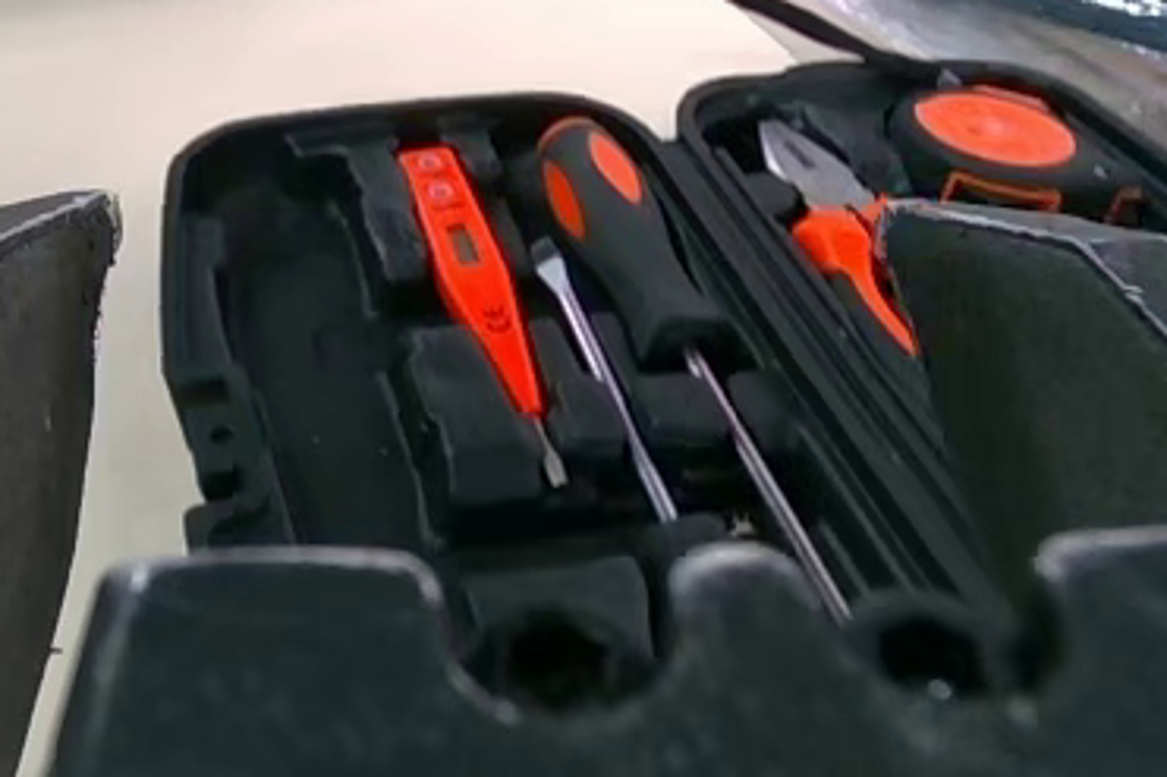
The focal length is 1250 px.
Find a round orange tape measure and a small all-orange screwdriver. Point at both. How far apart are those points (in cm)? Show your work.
Round orange tape measure: pixel (976, 143), depth ≈ 36.5 cm
Small all-orange screwdriver: pixel (473, 275), depth ≈ 31.9 cm
Offset across the image ≈ 15.5 cm
Depth offset = 36.5 − 31.9 = 4.6 cm
Total distance = √(offset across the image² + depth offset²) = √(15.5² + 4.6²) = 16.2 cm
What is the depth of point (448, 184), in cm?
34.8
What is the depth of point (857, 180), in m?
0.362
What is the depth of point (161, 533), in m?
0.277
